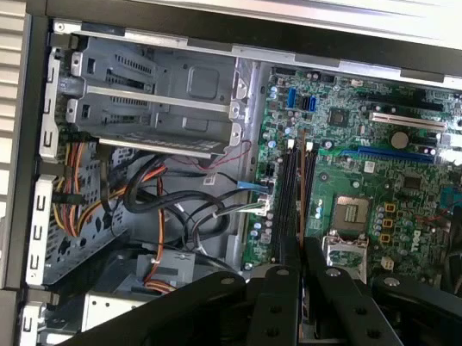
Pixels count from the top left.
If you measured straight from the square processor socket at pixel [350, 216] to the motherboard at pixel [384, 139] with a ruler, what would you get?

Roughly 99 millimeters.

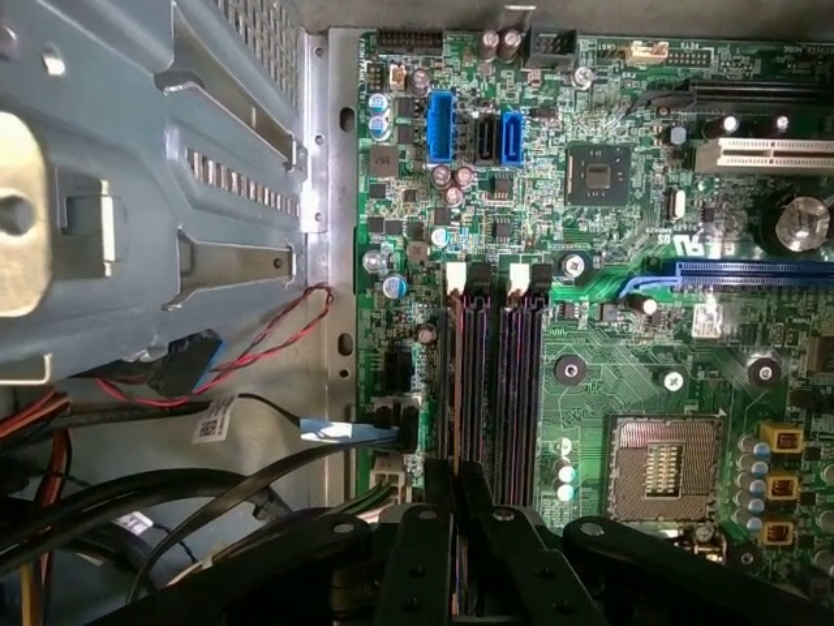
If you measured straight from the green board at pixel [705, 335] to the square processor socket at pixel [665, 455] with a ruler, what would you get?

Roughly 48 millimeters.

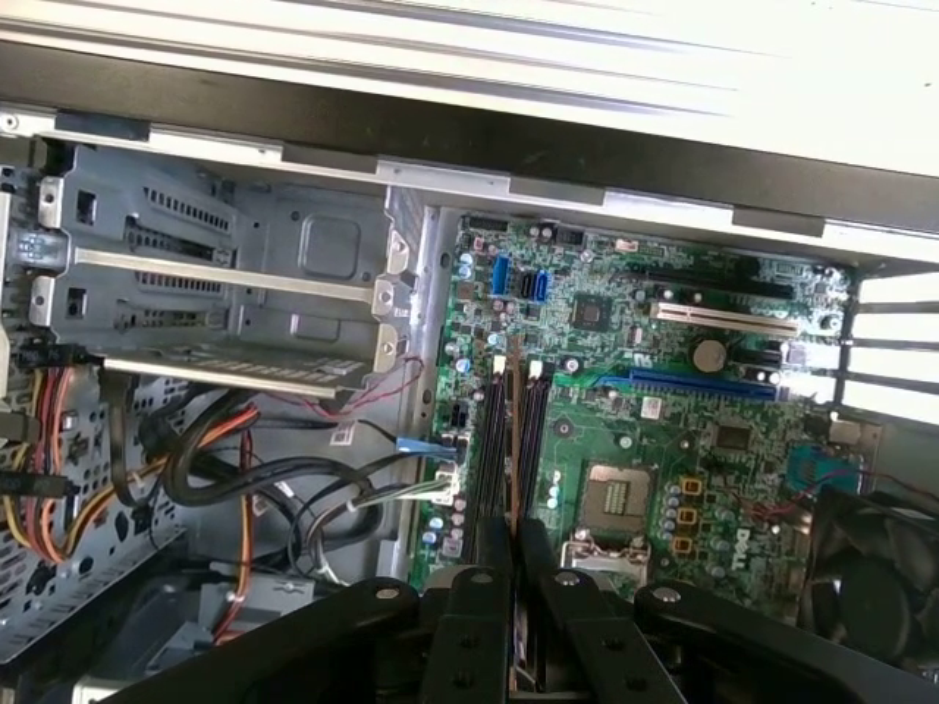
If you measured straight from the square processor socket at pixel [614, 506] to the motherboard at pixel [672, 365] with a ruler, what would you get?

Roughly 93 millimeters.

